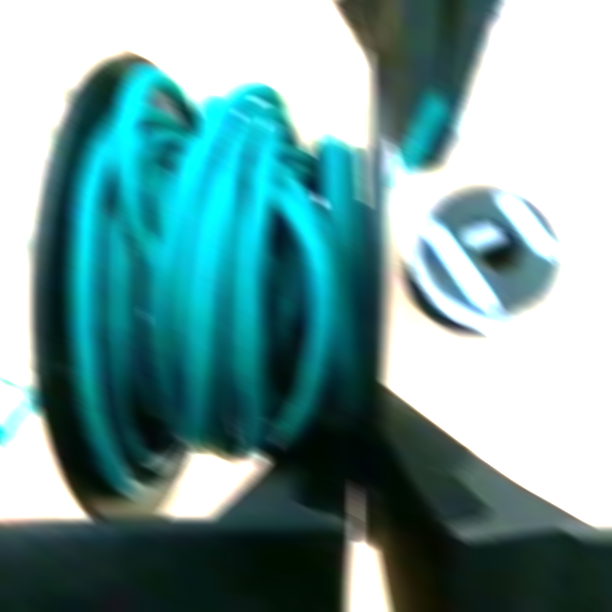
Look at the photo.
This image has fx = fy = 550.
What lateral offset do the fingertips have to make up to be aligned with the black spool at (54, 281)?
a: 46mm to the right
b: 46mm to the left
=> b
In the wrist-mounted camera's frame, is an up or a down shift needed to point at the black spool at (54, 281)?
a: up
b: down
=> a
